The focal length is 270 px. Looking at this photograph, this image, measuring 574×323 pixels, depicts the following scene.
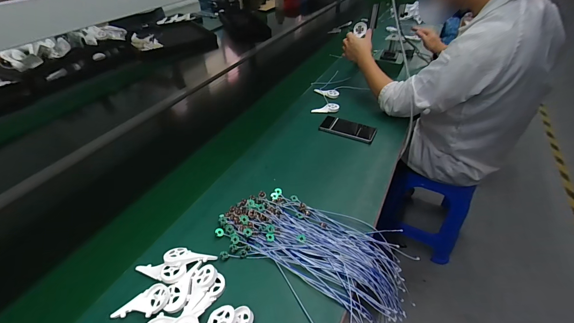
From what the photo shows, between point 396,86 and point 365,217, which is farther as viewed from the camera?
point 396,86

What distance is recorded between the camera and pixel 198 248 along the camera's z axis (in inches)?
21.41

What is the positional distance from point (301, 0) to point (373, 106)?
5.199ft

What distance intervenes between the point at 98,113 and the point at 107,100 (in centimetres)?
7.4

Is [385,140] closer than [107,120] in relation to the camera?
Yes

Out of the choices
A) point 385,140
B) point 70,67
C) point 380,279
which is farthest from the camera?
point 70,67

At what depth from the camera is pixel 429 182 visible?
1.119 metres

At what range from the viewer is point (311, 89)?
3.465 feet

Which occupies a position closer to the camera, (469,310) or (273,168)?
(273,168)

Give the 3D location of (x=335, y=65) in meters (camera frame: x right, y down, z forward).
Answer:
(0.209, -0.410, 1.179)

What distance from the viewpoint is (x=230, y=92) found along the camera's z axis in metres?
2.107

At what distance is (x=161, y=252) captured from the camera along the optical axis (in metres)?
0.541

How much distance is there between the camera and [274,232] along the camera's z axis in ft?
1.824

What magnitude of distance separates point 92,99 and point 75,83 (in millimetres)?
88

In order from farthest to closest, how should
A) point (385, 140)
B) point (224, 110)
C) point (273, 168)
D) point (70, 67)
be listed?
1. point (224, 110)
2. point (70, 67)
3. point (385, 140)
4. point (273, 168)

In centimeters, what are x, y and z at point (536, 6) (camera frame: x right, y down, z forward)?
(58.9, -36.4, 64.8)

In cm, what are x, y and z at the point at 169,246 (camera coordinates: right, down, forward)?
(-23.6, 16.9, 55.0)

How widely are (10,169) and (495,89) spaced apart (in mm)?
1635

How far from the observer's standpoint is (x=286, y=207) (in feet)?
2.025

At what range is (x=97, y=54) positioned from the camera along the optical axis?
46.94 inches

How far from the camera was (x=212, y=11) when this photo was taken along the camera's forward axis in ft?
6.419

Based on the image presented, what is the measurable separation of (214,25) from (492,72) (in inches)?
62.79

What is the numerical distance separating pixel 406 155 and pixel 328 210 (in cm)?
59.4
